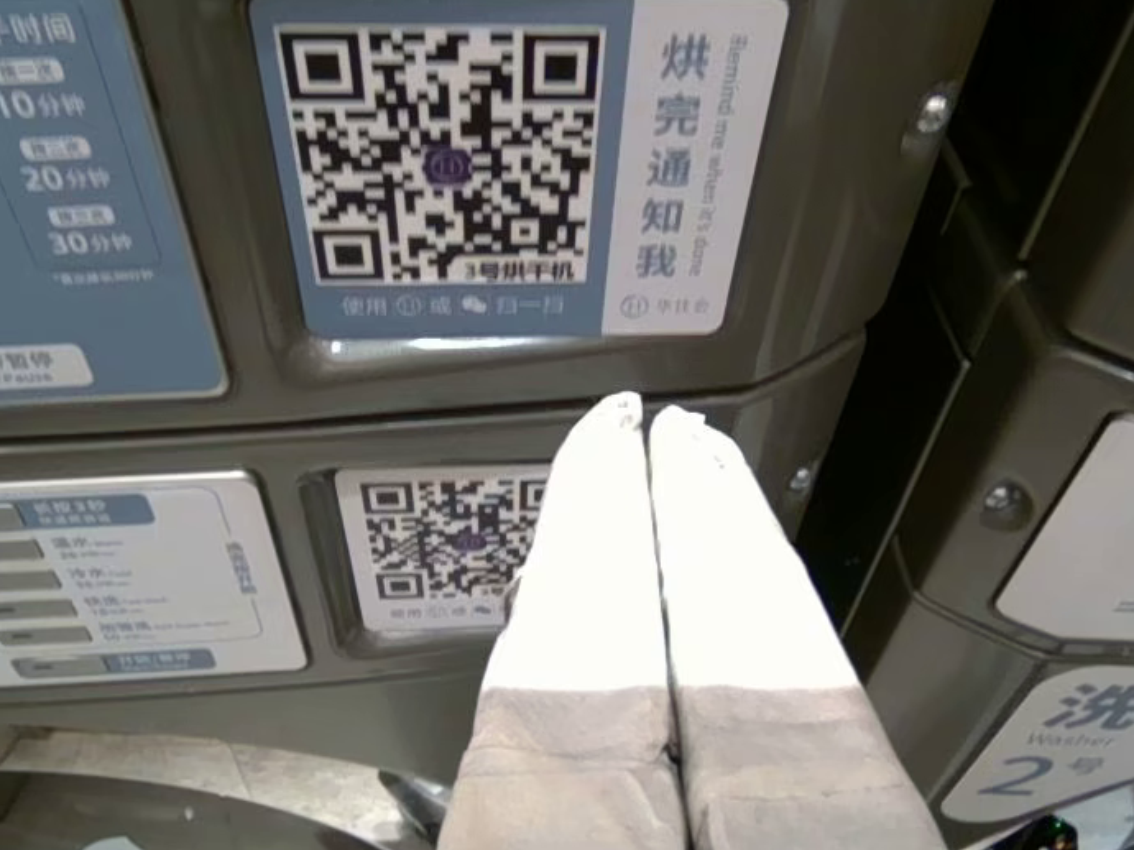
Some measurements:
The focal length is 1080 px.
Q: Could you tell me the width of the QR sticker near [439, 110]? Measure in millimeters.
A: Around 61 millimetres
